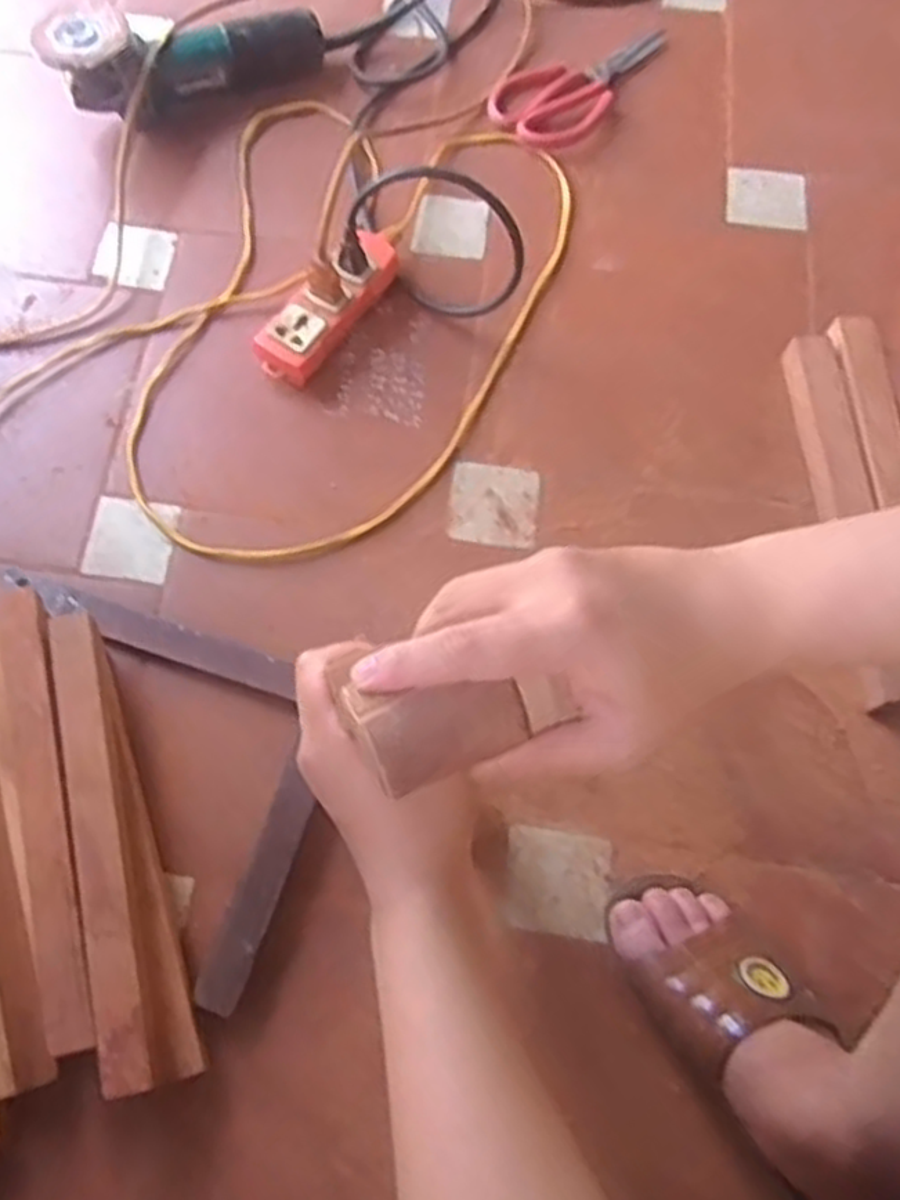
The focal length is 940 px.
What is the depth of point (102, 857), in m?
0.656
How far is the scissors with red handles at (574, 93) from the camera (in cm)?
99.2
